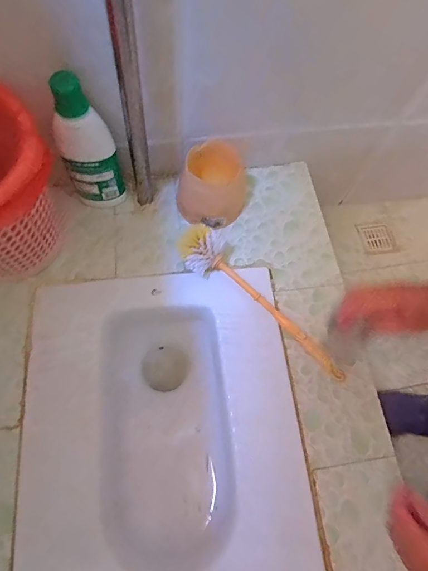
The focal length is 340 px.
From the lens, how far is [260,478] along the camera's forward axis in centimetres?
52.4

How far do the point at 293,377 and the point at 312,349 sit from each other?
0.184 feet

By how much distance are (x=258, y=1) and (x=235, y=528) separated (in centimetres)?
71.6

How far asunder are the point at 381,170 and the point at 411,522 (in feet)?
2.766

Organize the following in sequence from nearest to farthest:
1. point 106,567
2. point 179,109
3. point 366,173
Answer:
1. point 106,567
2. point 179,109
3. point 366,173

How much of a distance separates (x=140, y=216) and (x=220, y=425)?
0.412 m

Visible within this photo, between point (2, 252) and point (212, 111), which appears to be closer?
point (2, 252)

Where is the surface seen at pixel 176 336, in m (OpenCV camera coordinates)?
(-0.082, 0.113, 0.752)

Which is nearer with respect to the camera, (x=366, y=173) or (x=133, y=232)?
(x=133, y=232)

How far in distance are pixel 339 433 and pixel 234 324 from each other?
244 mm

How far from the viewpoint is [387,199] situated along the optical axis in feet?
3.192

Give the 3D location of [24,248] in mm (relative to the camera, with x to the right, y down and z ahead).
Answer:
(-291, -57, 520)

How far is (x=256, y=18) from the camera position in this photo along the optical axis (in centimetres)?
44.5

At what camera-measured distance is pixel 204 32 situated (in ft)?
1.509

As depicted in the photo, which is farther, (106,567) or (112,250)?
(112,250)

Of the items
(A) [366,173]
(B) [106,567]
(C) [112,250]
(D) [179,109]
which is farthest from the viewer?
(A) [366,173]

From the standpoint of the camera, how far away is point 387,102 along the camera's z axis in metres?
0.627

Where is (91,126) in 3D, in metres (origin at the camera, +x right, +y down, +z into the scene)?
(-0.184, -0.239, 0.512)

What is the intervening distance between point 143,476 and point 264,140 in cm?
66.1

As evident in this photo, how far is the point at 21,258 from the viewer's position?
54.0 centimetres

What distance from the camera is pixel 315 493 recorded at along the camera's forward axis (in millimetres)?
514

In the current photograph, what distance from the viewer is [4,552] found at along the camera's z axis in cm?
46.8

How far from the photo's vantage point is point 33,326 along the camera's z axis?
57.0 centimetres
